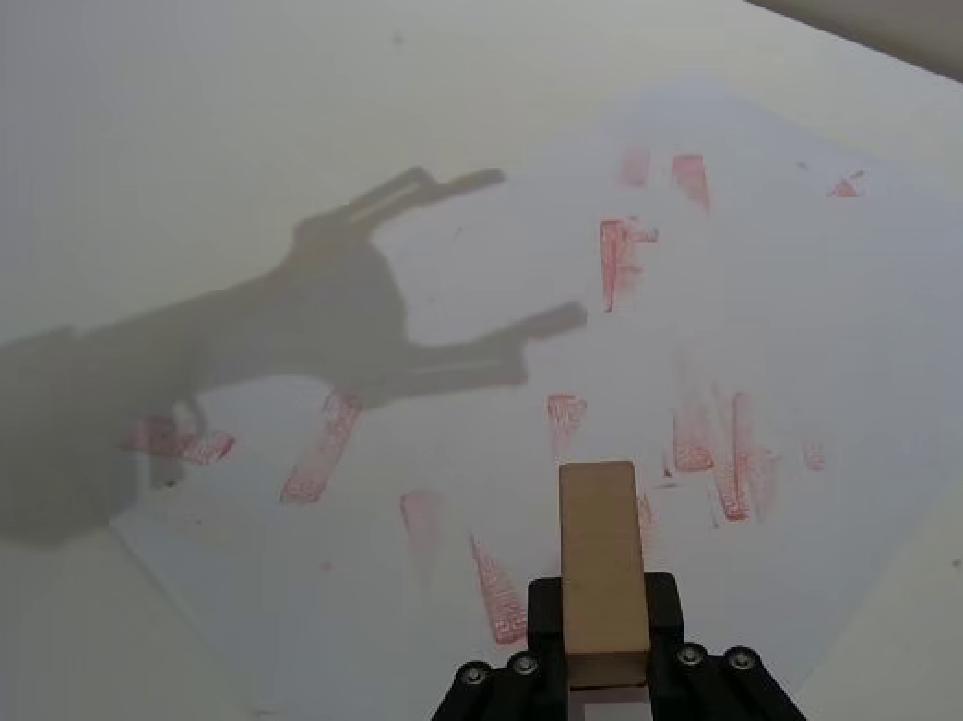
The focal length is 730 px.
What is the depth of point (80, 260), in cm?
27.9
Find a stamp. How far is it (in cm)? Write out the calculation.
Pixel: (602, 555)
Endpoints: (594, 463), (609, 688)
Span in pixels = sqrt((609 - 594)^2 + (688 - 463)^2) = 225 px
Actual span ≈ 5.0 cm
Distance = focal length * actual span / span in pixels = 730 * 5.0 / 225 = 16.2 cm
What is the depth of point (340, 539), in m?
0.215
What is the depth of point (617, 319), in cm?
25.2
